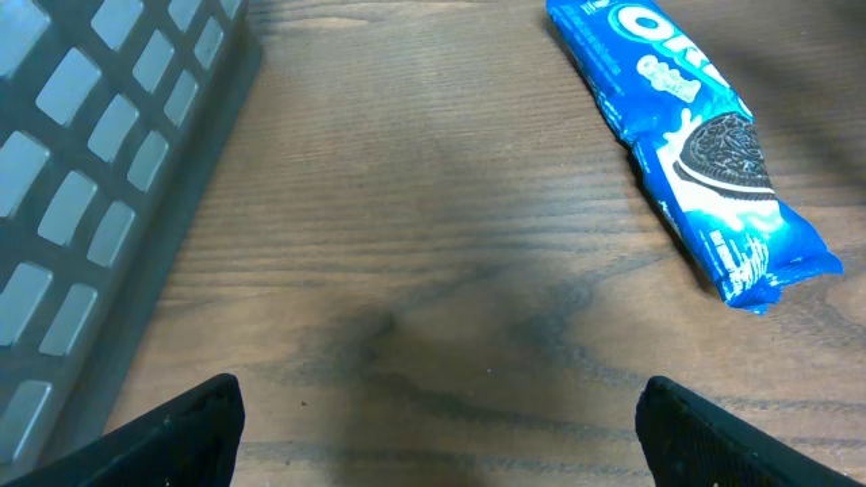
- the Oreo pack at (x=678, y=115) offset from the jaw tips along pointing direction: 5 in.
- fingertip aim correction toward the Oreo pack at (x=678, y=115): Right 4 in, up 1 in.
- fingertips to the large grey plastic basket at (x=118, y=66) along approach axis: 4 in.
- side offset from the fingertips to the large grey plastic basket at (x=118, y=66): Left 5 in.
